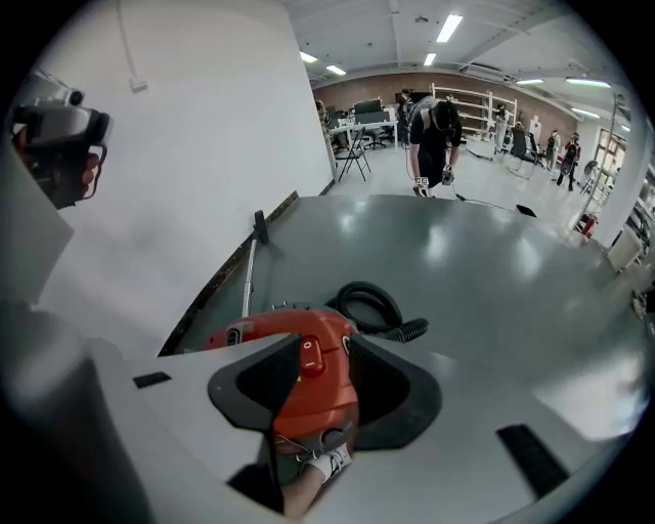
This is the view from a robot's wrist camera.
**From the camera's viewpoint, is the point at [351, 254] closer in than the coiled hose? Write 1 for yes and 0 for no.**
0

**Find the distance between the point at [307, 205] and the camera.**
around 1.450 metres

